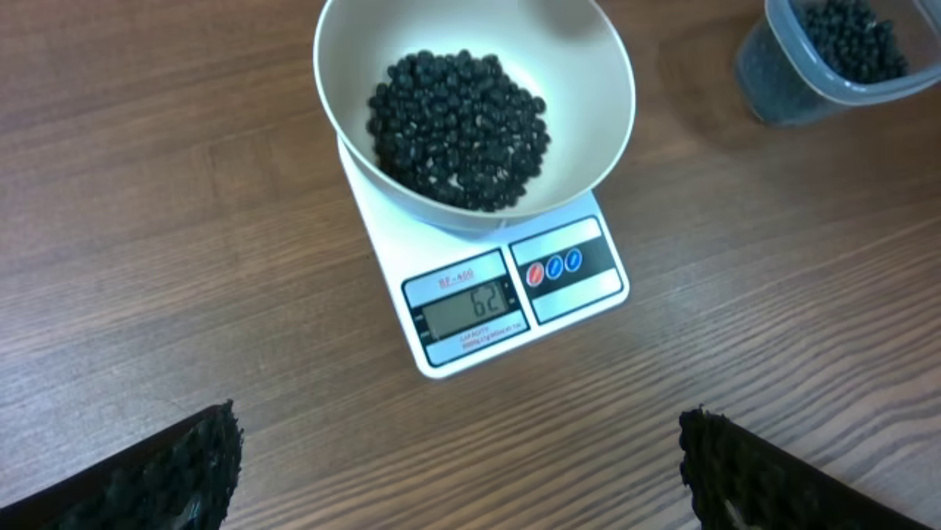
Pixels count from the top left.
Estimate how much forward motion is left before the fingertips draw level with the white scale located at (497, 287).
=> Only counting the approach direction, the white scale is forward of the fingertip plane by 192 mm.
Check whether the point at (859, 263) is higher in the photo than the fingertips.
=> Yes.
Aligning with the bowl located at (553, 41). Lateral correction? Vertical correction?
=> The alignment correction needed for the bowl located at (553, 41) in the gripper frame is 51 mm right and 67 mm up.
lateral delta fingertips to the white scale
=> The left/right displacement of the white scale relative to the tool tip is 16 mm right.
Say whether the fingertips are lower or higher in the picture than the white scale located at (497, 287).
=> In the picture, the fingertips appear lower than the white scale located at (497, 287).
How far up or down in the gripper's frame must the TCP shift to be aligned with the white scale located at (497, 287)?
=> The up/down move of the end effector in its own frame that lines it up with the white scale located at (497, 287) is 71 mm down.
